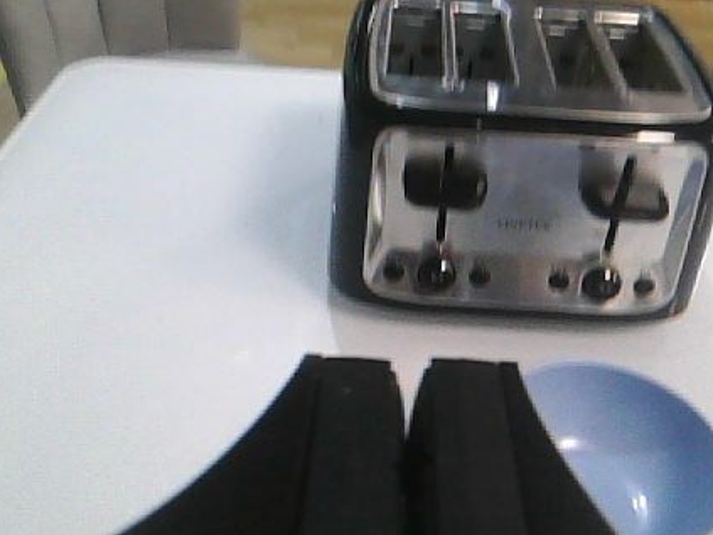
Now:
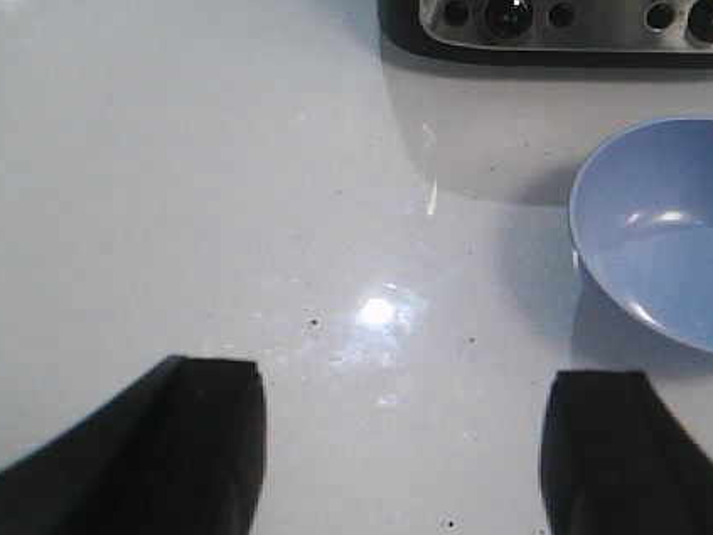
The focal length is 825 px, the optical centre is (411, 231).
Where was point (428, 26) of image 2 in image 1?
[370, 281]
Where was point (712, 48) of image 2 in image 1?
[602, 309]
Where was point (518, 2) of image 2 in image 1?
[444, 266]
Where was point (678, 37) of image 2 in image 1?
[574, 299]
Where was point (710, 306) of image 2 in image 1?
hidden
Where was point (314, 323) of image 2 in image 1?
out of view
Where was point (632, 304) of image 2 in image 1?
hidden
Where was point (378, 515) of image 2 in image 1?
out of view
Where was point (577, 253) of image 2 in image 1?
hidden
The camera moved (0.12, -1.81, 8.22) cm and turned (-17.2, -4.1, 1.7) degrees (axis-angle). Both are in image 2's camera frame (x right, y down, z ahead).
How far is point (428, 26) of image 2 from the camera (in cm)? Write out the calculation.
Match in image 1: (370, 281)
Lens distortion: small
Corrected for the turn = (370, 281) rotated by (17.2, 4.1, -1.7) degrees = (427, 30)
Disparity in y = 30 − 26 = 4 px, too small to triangulate
Depth ≈ 48.1 cm
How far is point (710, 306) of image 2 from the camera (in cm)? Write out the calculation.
Match in image 1: hidden, so can't triangulate
Depth ≈ 41.0 cm
